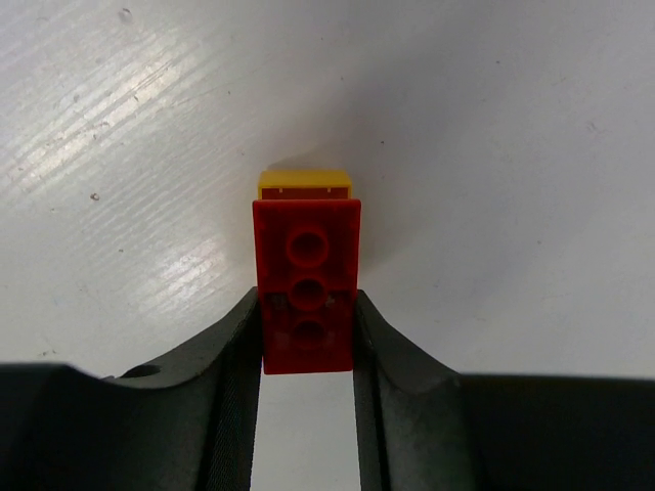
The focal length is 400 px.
Operator: Compare the depth of pixel (605,288) and pixel (86,59). Which is farther?
Robot: Pixel (605,288).
Operator: Is pixel (522,232) farther from the camera than pixel (185,196)? Write 1 for yes and 0 for no.
Robot: 1
Operator: For the log: distance between pixel (605,288) and pixel (570,253)?
Robot: It comes to 1.3 inches.
Operator: Tell me the distance from the viewpoint to pixel (401,231).
Robot: I'd say 6.7 inches.
Operator: How much distance separates the camera from pixel (588,142)?
Robot: About 6.4 inches.
Operator: How far back from the lens is pixel (570,253)?
Robot: 7.3 inches, roughly.
